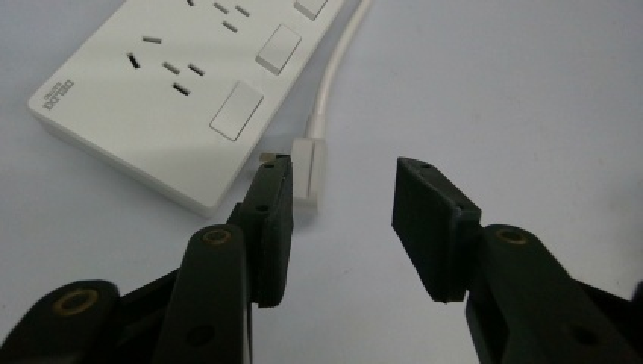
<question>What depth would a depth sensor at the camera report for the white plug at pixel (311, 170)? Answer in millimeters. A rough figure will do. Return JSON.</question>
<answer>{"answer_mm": 158}</answer>
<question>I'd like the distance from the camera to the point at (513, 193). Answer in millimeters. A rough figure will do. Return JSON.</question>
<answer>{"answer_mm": 259}</answer>
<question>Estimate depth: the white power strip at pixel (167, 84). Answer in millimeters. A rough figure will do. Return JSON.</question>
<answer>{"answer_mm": 151}</answer>
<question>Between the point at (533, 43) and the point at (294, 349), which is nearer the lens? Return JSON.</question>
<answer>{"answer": "point at (294, 349)"}</answer>
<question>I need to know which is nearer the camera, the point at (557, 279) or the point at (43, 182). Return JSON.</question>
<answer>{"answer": "point at (557, 279)"}</answer>
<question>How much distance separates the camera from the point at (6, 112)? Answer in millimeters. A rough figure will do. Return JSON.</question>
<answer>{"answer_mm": 146}</answer>
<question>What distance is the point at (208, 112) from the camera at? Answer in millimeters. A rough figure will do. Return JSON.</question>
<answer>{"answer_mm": 155}</answer>
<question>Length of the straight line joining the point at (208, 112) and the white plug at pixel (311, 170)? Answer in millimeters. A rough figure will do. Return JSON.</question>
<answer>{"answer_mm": 56}</answer>
